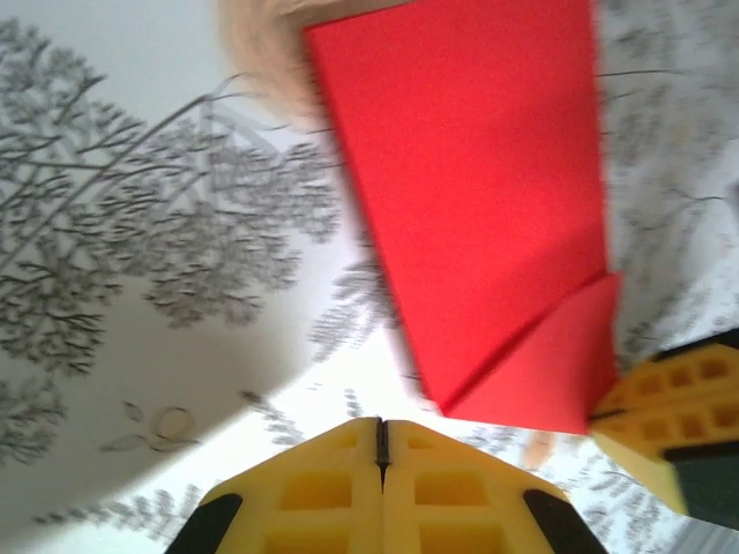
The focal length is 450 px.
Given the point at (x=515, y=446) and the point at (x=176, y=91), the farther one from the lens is the point at (x=515, y=446).
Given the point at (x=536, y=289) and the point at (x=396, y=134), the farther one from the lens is the point at (x=536, y=289).
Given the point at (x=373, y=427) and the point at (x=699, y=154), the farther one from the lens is the point at (x=699, y=154).
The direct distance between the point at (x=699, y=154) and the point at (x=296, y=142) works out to 7.9 inches.
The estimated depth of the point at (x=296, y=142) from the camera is 3.9 inches.
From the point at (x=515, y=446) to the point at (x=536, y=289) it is 2.4 inches.
